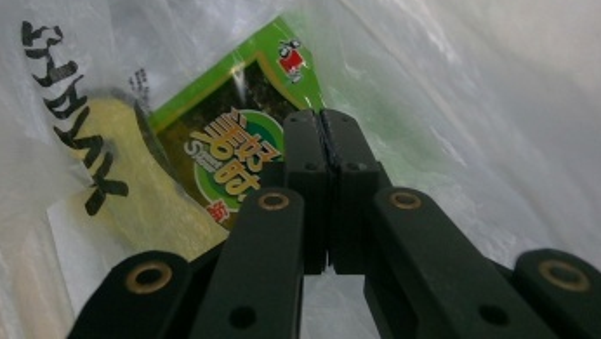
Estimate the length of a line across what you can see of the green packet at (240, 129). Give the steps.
Actual size ≈ 9.7 cm
Edges: (177, 182), (313, 71)
Apparent size = √((313 - 177)² + (182 - 71)²) = 176 px
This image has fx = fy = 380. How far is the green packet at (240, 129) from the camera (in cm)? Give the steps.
Depth = focal length · actual size / apparent size = 380 · 9.7 / 176 = 20.9 cm
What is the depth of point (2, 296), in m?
0.236
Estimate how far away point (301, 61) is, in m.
0.206
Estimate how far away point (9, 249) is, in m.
0.242
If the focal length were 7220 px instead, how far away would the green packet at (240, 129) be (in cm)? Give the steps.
Depth = focal length · actual size / apparent size = 7220 · 9.7 / 176 = 397.9 cm
